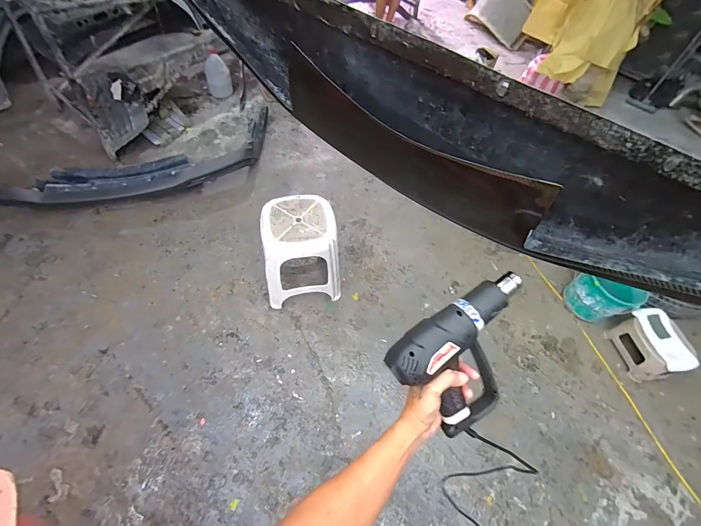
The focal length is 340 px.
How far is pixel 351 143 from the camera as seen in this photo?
0.681 meters

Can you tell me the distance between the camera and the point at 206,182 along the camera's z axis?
2.060 m

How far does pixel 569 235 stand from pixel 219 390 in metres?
1.439

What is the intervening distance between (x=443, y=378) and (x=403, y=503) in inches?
42.77

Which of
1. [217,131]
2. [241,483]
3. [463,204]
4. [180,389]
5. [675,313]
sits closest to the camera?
[463,204]

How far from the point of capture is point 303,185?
85.11 inches

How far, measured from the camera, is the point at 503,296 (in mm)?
518

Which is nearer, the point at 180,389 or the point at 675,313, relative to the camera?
the point at 180,389

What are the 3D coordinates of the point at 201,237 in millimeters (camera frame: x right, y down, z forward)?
(-847, -146, 1933)

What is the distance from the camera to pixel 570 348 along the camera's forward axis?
1702 millimetres

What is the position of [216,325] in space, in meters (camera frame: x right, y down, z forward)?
(-0.648, 0.304, 1.646)

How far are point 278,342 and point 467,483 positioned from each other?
97.9 centimetres

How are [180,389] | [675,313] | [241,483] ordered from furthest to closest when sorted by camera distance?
[675,313]
[180,389]
[241,483]

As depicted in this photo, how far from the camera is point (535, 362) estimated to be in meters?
1.654

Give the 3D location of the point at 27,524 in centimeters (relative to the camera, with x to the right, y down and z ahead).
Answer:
(-93.9, 76.0, 99.0)

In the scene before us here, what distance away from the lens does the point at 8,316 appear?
1766mm

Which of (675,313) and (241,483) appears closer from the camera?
(241,483)

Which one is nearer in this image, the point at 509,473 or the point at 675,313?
the point at 509,473

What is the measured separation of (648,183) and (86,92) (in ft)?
8.647

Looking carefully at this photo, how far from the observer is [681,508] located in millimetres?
1363

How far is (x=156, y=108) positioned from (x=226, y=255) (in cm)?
102.9

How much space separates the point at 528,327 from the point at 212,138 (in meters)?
2.259

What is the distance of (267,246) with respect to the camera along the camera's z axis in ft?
4.654
